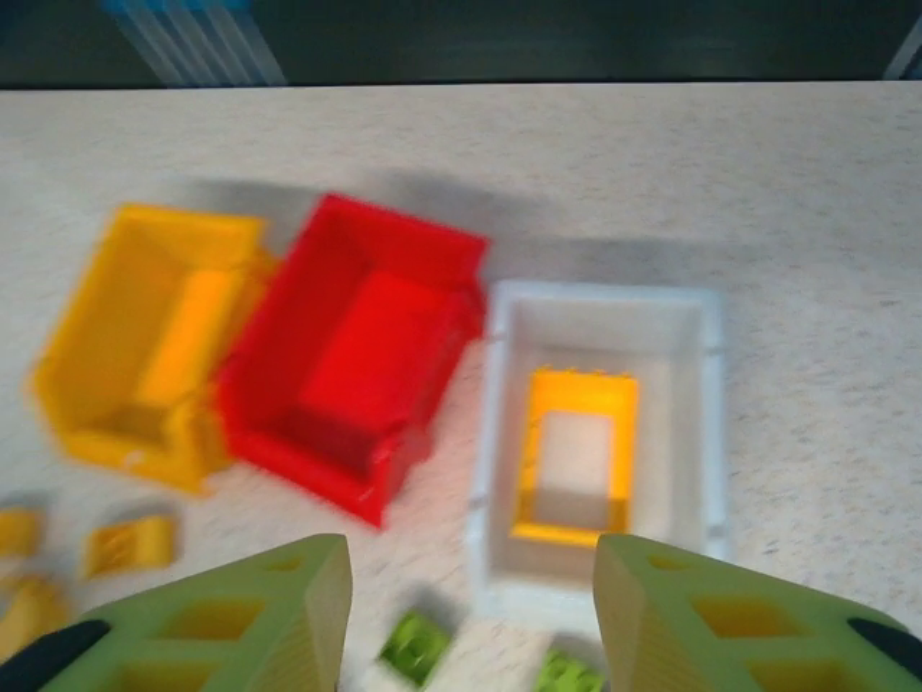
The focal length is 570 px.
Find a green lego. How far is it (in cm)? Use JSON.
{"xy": [418, 642], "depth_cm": 31.4}
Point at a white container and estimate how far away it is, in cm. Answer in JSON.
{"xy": [657, 335], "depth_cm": 33.7}
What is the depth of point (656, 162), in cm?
42.3
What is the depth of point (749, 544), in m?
0.321
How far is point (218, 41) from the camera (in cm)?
49.3
